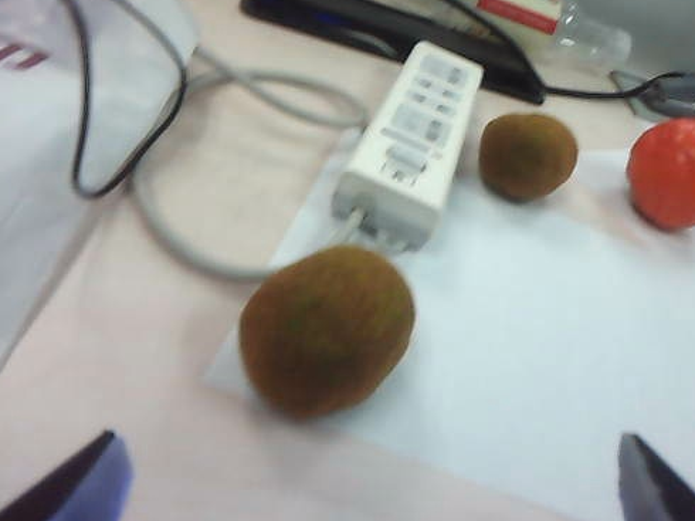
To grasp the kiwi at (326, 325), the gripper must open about 7cm.
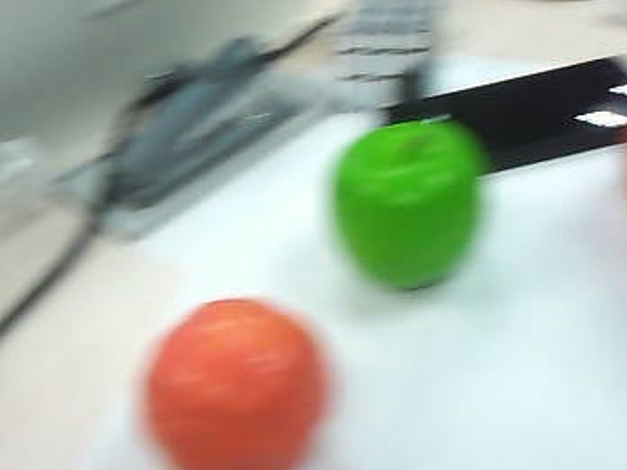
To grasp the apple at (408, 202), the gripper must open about 7cm.
